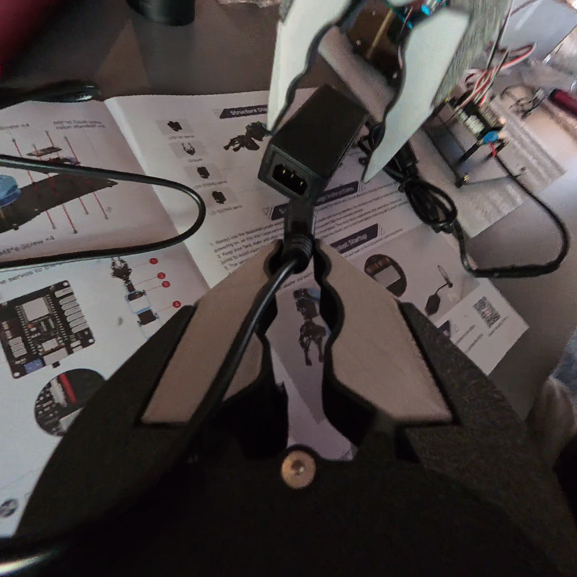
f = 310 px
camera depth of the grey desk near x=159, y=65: 22.9 cm
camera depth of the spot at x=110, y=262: 15.7 cm
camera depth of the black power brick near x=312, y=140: 19.9 cm
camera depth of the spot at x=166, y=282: 16.2 cm
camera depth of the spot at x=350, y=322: 8.7 cm
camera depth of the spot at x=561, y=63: 54.4 cm
